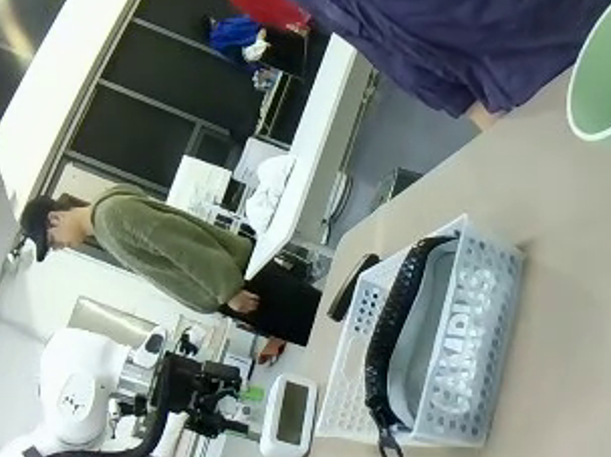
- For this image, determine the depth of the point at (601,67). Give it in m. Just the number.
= 0.34
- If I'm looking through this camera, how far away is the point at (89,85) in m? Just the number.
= 6.14
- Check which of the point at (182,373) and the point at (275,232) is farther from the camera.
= point at (275,232)
